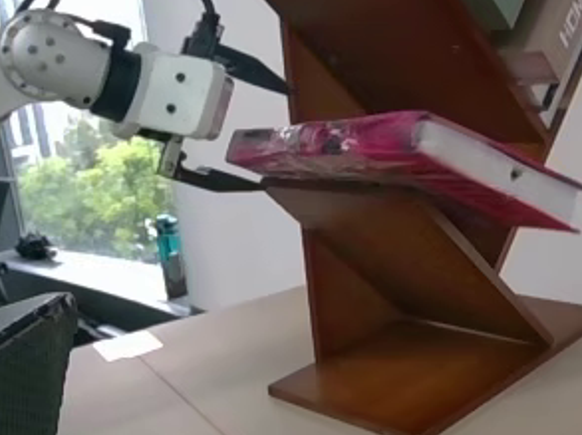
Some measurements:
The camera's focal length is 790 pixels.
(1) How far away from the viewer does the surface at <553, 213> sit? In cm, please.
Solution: 52.0
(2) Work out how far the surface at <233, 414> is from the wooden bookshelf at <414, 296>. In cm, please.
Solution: 19.3
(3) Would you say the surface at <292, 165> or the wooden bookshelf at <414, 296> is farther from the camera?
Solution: wooden bookshelf at <414, 296>
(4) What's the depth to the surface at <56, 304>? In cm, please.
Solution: 9.6
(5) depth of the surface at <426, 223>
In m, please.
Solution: 0.550
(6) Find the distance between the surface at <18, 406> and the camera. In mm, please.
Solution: 80
